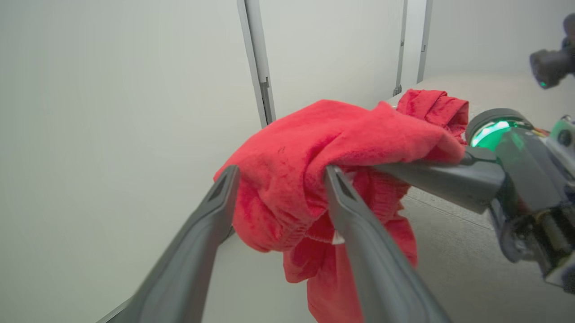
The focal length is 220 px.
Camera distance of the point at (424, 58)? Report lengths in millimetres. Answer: Estimated at 1240 mm.
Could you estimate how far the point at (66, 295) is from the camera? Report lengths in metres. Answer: 0.470 m from the camera.
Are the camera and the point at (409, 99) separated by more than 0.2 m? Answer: Yes
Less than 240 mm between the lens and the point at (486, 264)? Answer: No
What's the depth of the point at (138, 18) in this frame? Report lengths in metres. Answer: About 0.445 m.
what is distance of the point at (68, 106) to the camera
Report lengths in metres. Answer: Looks like 0.403 m.
